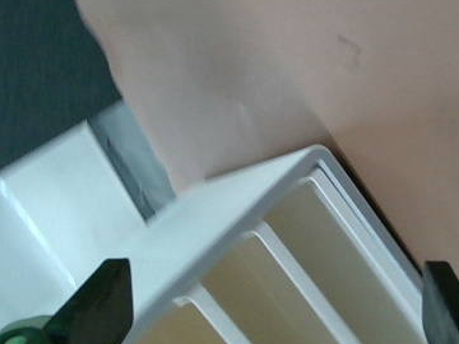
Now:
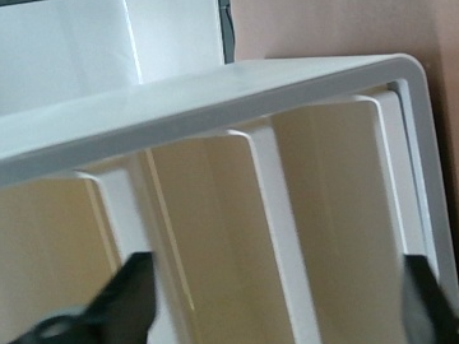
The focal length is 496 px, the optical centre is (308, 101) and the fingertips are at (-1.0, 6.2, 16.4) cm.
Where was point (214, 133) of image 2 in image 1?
[237, 240]
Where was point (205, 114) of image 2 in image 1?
[232, 228]
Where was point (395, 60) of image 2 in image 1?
[313, 150]
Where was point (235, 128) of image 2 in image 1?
[248, 230]
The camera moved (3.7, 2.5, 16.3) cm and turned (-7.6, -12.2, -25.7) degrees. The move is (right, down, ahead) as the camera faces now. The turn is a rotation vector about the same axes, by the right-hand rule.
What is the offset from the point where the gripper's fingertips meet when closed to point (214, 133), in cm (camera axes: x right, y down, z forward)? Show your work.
In image 1: (237, 240)
Lens distortion: small
Corrected for the turn = (237, 240) rotated by (7.6, 12.2, 25.7) degrees = (303, 152)
Parallax in x = 303 − 214 = 89 px
Pixels from centre = 303 − 308 = -5 px
Depth = (focal length × move right − pixels from centre × move ahead) ÷ parallax = (496 × 3.7 − (-5) × 16.3) ÷ 89 = (1835.2 − (-81.5)) ÷ 89 = 1916.7 ÷ 89 = 21.5 cm
Right of the camera = (x − centre x) × depth ÷ focal length = (214 − 308) × 21.5 ÷ 496 = -4.1 cm
Down from the camera = (y − centre y) × depth ÷ focal length = (133 − 101) × 21.5 ÷ 496 = 1.4 cm
Offset = (right, down, depth) − fingertips = (-4.1, 1.4, 21.5) − (-1.0, 6.2, 16.4) = (-3.1, -4.8, 5.1) cm
Between the fingers? no
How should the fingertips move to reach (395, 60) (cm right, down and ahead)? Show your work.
In image 1: (313, 150)
Lens distortion: small
Corrected for the turn = (313, 150) rotated by (7.6, 12.2, 25.7) degrees = (409, 107)
Parallax in y = 107 − 60 = 47 px
Pixels from centre = 107 − 101 = 6 px
Depth = (focal length × move down − pixels from centre × move ahead) ÷ parallax = (496 × 2.5 − 6 × 16.3) ÷ 47 = (1240 − 97.8) ÷ 47 = 1142.2 ÷ 47 = 24.3 cm
Right of the camera = (x − centre x) × depth ÷ focal length = (395 − 308) × 24.3 ÷ 496 = 4.3 cm
Down from the camera = (y − centre y) × depth ÷ focal length = (60 − 101) × 24.3 ÷ 496 = -2.0 cm
Offset = (right, down, depth) − fingertips = (4.3, -2.0, 24.3) − (-1.0, 6.2, 16.4) = (5.3, -8.2, 7.9) cm
Between the fingers? no
